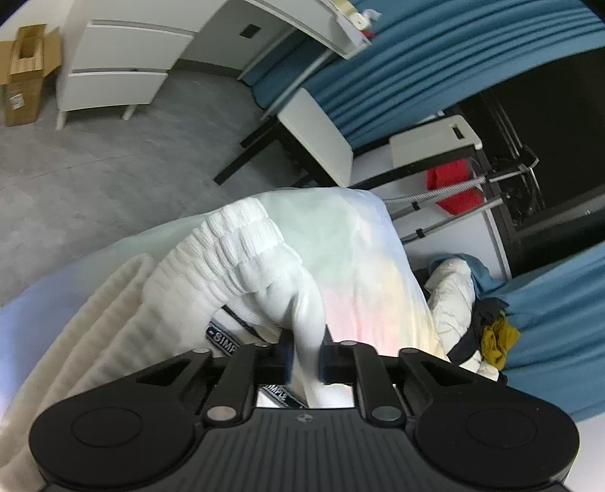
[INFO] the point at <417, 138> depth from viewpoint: 43.9 inches
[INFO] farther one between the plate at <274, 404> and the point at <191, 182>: plate not found
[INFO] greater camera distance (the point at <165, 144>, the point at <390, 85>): the point at <390, 85>
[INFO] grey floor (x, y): <95, 170>
